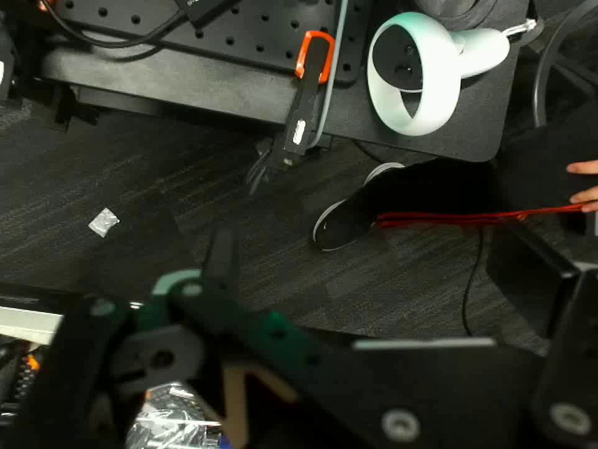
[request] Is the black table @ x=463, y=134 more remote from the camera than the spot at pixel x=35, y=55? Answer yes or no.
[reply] yes
